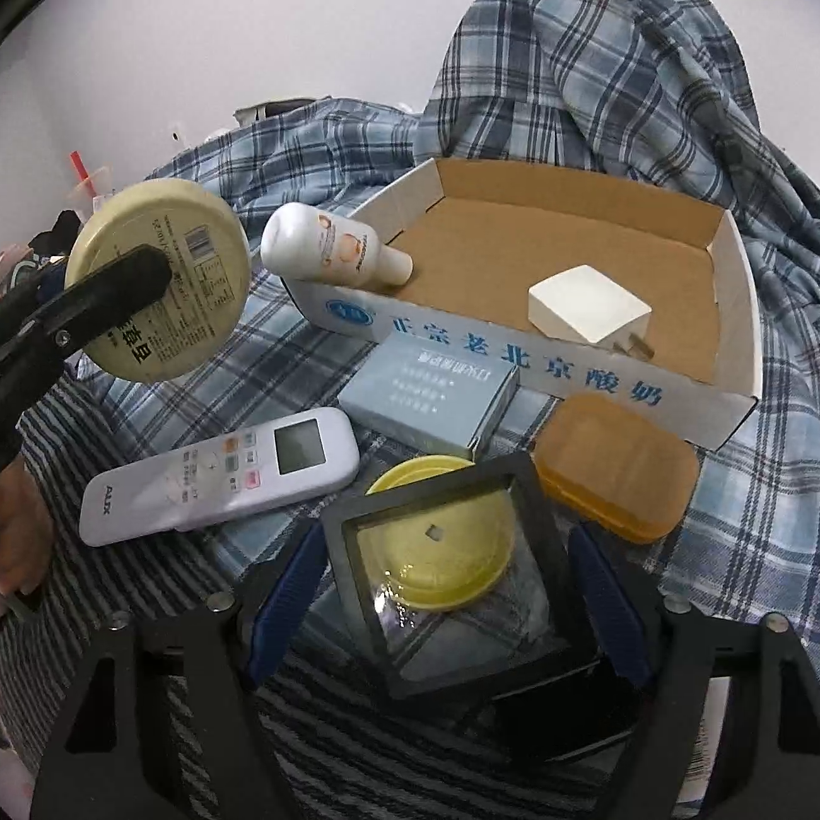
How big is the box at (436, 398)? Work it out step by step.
True span ≈ 6.6 cm
Endpoints: (353, 376), (501, 416)
Span in pixels = √((501 − 353)² + (416 − 376)²) = 153 px
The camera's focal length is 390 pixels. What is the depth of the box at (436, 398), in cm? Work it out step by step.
Distance from the camera = focal length × true span / span in pixels = 390 × 6.6 / 153 = 16.8 cm
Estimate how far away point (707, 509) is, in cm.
12.8
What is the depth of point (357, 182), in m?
0.30
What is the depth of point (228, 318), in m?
0.12
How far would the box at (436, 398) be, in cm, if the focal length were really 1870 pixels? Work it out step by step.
Distance from the camera = focal length × true span / span in pixels = 1870 × 6.6 / 153 = 80.7 cm
